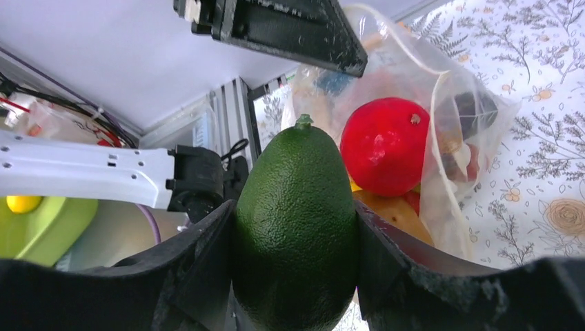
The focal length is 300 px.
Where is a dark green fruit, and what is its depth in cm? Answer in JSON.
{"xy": [295, 248], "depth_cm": 10.1}
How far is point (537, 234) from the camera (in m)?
0.31
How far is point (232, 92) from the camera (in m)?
0.64
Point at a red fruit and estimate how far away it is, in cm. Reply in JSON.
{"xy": [383, 146], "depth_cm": 21.0}
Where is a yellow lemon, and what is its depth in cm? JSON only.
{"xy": [23, 205], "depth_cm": 74.4}
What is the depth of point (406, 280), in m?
0.07
